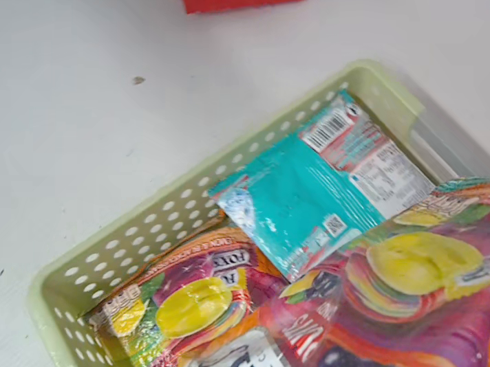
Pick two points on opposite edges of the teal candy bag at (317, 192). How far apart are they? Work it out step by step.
True size ≈ 13.1 cm
Edges: (253, 241), (389, 139)
Size in pixels = √((389 - 253)² + (241 - 139)²) = 170 px
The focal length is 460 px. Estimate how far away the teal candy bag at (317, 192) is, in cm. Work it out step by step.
Depth = focal length × true size / size in pixels = 460 × 13.1 / 170 = 35.4 cm
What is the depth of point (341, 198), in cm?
33.9
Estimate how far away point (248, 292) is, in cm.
32.6
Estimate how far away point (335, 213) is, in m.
0.33
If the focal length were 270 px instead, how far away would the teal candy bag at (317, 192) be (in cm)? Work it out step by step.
Depth = focal length × true size / size in pixels = 270 × 13.1 / 170 = 20.8 cm
